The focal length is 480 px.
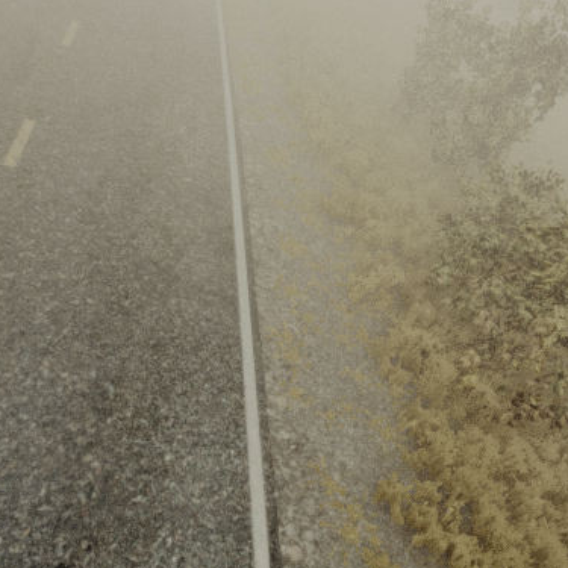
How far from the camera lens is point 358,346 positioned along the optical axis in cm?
790

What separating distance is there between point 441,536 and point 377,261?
517 centimetres

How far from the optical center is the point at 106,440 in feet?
17.3

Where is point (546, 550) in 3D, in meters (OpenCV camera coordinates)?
(3.55, 3.61, 5.96)

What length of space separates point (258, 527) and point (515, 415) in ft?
14.3

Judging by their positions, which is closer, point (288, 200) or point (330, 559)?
point (330, 559)

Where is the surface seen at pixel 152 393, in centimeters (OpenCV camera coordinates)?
(-158, 134, 589)

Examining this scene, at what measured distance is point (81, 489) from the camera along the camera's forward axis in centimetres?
482

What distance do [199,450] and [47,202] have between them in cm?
462

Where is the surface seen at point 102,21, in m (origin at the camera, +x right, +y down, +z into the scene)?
(-4.48, -6.46, 13.31)

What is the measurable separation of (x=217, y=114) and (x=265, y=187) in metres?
2.57

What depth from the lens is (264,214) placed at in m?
9.83

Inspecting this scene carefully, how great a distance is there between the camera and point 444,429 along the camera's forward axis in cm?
671

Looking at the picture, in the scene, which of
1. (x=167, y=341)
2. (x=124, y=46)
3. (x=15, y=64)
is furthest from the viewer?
(x=124, y=46)

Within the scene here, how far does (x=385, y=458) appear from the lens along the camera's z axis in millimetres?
6420

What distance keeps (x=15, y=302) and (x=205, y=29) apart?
12276 mm

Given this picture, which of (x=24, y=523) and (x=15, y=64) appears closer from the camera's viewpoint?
(x=24, y=523)

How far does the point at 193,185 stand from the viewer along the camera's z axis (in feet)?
30.9

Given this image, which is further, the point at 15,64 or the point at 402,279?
the point at 15,64

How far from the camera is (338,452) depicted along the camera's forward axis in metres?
6.28

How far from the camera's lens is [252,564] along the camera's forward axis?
4.79 m

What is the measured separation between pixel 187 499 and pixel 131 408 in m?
1.27

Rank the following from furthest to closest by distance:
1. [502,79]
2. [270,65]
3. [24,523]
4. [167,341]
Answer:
[270,65] > [502,79] > [167,341] > [24,523]
